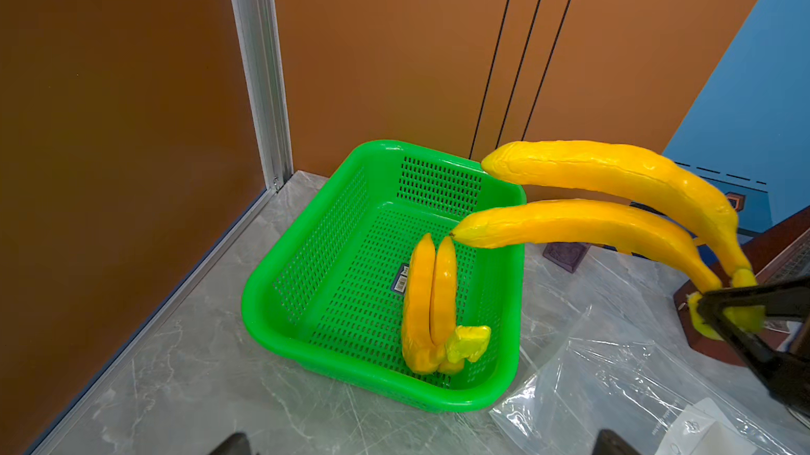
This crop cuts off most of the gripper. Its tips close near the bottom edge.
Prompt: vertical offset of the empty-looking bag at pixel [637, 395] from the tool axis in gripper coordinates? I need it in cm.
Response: Down 24.6 centimetres

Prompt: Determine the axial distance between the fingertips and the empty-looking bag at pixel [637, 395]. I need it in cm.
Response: 24.0 centimetres

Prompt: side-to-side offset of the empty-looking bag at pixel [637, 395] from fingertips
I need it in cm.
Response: Right 25.6 centimetres

